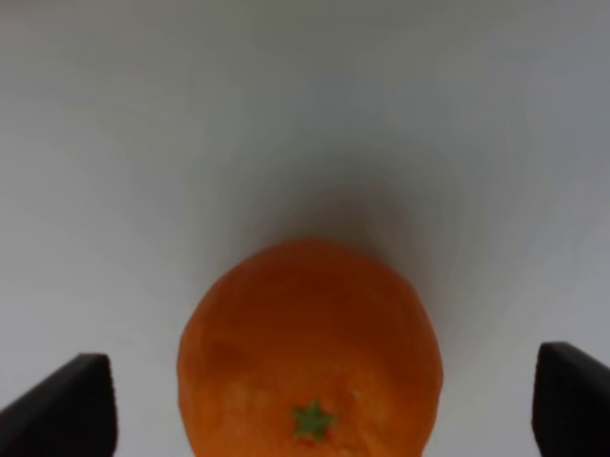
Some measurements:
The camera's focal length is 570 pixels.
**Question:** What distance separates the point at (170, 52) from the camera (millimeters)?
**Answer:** 197 millimeters

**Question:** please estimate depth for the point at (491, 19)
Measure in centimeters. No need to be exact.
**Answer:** 19 centimeters

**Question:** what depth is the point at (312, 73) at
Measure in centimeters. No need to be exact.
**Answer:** 20 centimeters

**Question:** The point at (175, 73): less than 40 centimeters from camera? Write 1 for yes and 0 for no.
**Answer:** 1

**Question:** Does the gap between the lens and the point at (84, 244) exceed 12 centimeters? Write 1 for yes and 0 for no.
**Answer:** 1

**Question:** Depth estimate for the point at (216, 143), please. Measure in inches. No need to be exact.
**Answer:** 8 inches

